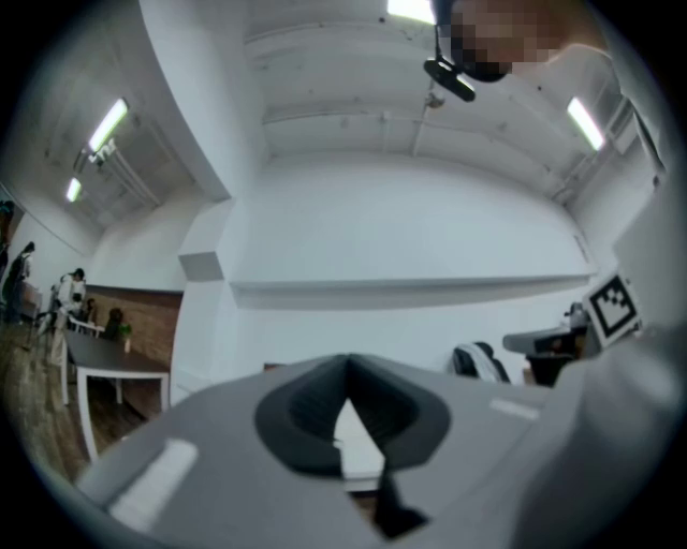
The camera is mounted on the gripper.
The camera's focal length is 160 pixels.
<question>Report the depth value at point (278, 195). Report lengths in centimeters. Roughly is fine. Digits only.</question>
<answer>130</answer>
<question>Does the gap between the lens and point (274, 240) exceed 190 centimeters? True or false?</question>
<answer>False</answer>
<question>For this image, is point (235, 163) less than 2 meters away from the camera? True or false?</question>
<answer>True</answer>
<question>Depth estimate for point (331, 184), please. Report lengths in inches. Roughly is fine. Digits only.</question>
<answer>52</answer>
